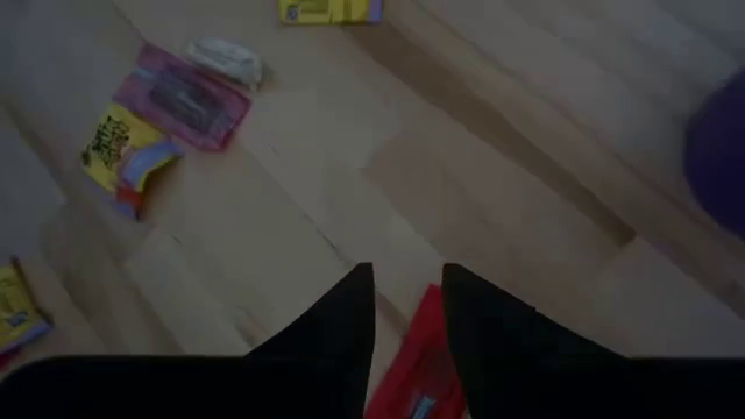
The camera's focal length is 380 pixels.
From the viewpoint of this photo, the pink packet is 12 inches away.
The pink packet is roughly 2 inches across.
